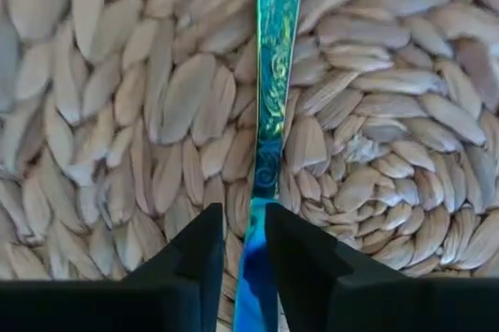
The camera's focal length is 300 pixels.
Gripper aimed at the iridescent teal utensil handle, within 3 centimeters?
no
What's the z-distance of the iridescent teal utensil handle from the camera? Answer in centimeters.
about 12.7 centimeters
